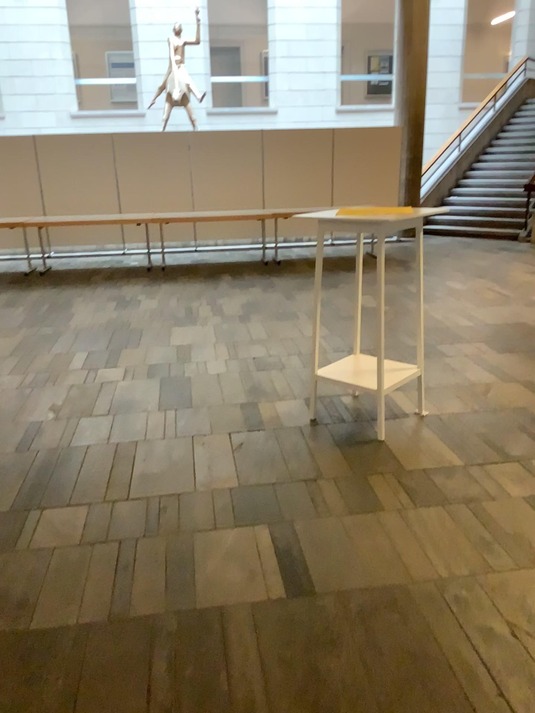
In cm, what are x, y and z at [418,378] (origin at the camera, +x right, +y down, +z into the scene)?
(101, 17, 401)

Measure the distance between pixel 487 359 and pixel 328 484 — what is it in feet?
7.07

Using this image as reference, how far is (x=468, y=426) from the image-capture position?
3361mm

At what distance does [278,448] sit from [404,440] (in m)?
0.69

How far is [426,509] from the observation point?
8.44ft

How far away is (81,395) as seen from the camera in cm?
395

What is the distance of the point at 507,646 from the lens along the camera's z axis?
1.85m

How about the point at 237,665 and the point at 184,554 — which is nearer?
the point at 237,665

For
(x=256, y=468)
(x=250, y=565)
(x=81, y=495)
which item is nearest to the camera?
(x=250, y=565)

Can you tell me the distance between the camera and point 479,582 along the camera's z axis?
2.13 m

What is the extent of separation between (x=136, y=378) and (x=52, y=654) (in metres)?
2.50

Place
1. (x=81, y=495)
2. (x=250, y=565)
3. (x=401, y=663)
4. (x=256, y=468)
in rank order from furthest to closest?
(x=256, y=468) → (x=81, y=495) → (x=250, y=565) → (x=401, y=663)

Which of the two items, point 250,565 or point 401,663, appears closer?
point 401,663

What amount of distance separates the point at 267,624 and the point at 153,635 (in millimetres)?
374

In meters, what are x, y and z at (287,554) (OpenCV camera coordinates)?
(0.07, 0.78, 2.31)

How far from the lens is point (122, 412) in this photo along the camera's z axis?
3670 mm

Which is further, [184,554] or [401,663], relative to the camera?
[184,554]

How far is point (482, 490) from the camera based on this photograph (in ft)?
8.89

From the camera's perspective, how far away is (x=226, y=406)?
370 centimetres

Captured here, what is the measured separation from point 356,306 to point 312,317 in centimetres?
50

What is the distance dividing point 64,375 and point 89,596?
97.3 inches

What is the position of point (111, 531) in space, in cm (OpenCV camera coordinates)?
(-66, 74, 247)

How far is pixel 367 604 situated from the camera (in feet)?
6.67
